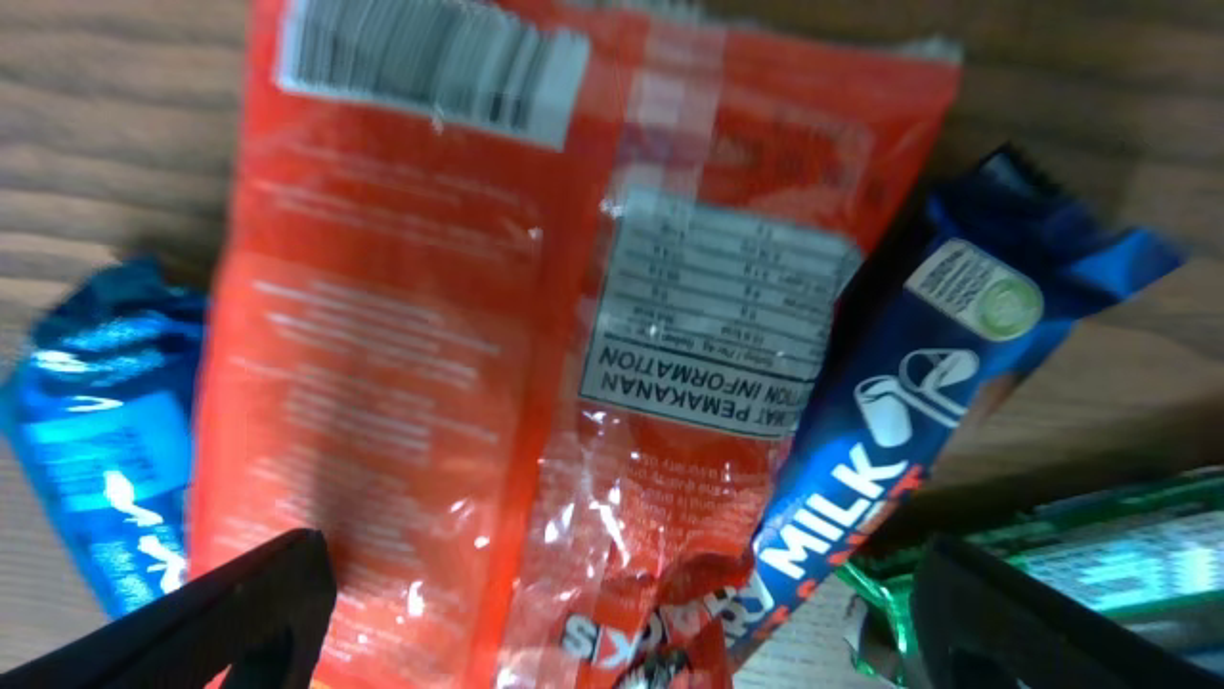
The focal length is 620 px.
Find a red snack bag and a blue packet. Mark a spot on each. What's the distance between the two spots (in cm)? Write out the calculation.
Red snack bag: pixel (498, 345), depth ≈ 8.9 cm
Blue packet: pixel (96, 450), depth ≈ 10.4 cm
Difference across the image ≈ 7.3 cm
Depth difference = 10.4 - 8.9 = 1.5 cm
Distance = sqrt(difference across the image^2 + depth difference^2) = sqrt(7.3^2 + 1.5^2) = 7.5 cm
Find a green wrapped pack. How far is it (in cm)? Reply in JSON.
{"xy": [1091, 555], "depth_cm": 11.1}
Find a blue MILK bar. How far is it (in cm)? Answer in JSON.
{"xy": [918, 412], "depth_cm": 10.5}
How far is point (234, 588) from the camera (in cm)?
7.4
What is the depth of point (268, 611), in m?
0.08
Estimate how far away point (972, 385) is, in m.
0.10
